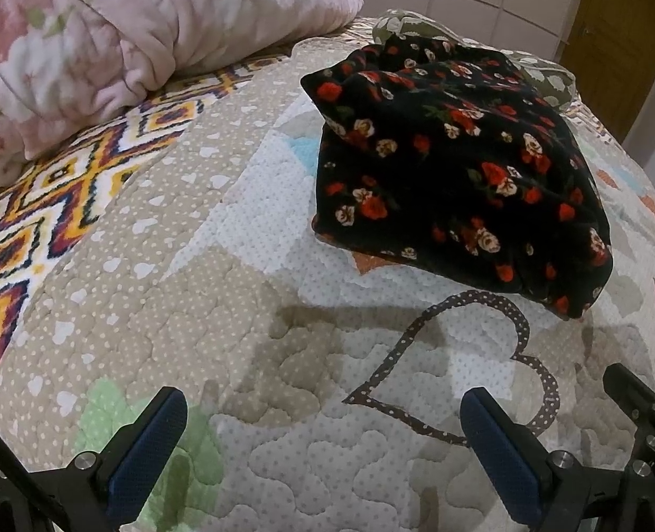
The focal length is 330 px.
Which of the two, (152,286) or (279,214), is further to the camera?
(279,214)

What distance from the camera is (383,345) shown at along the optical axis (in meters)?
0.164

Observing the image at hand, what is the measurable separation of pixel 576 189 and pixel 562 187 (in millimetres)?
12

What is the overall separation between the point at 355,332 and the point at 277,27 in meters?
0.558

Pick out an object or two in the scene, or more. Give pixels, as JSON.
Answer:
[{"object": "rolled pink floral blanket", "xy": [62, 47]}]

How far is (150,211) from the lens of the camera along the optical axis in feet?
0.690

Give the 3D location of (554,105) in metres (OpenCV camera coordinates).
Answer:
(0.454, -0.336, 0.477)

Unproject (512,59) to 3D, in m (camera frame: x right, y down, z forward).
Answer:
(0.354, -0.410, 0.459)

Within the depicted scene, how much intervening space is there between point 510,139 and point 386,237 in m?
0.097

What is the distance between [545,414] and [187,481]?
188 mm

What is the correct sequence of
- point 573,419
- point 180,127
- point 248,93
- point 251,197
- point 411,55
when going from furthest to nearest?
point 248,93 → point 180,127 → point 411,55 → point 251,197 → point 573,419

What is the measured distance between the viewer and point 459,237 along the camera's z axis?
0.576 ft

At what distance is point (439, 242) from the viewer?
179mm

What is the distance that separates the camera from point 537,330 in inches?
7.02

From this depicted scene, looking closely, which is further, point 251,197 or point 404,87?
point 251,197

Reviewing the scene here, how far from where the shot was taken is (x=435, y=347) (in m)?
0.166

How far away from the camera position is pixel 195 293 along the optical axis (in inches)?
6.73

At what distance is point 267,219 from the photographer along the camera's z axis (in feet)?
0.703
